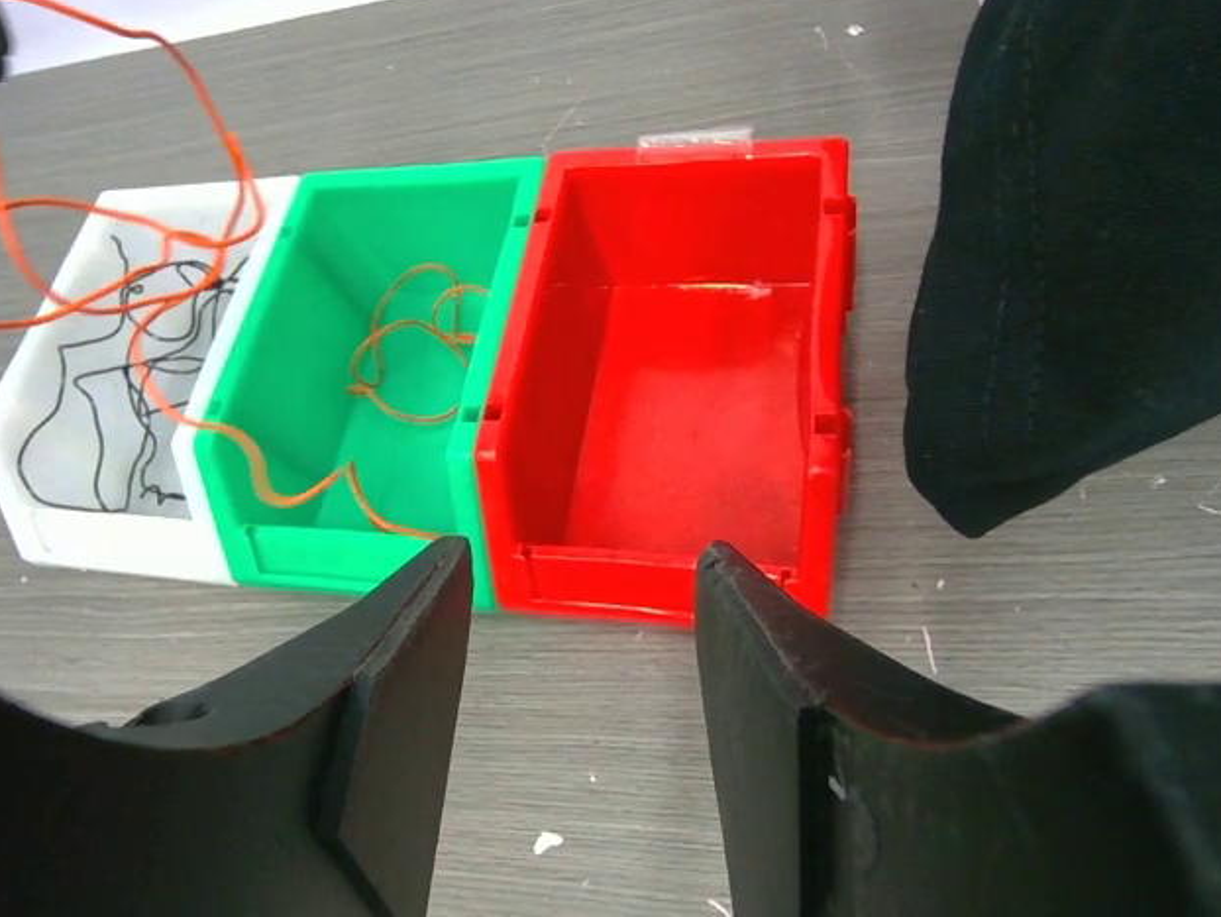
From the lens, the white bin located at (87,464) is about 0.399 m away.
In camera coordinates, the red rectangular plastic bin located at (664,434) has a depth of 0.366 m.
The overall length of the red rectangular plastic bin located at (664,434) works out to 0.182 m.
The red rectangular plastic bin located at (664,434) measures 0.119 m across.
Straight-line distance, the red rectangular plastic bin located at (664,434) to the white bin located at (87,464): 0.272 m.
